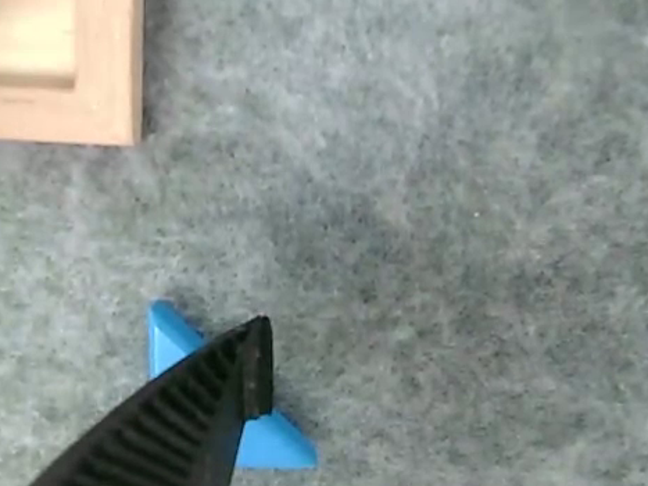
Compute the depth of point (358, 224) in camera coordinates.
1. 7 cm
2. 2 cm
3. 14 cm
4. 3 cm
3
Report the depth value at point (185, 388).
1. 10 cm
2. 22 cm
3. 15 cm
1
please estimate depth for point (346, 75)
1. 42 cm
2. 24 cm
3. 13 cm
3
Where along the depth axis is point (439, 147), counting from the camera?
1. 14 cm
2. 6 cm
1
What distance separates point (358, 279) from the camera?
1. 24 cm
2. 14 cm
2
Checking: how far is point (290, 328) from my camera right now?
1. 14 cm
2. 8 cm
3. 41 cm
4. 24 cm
1
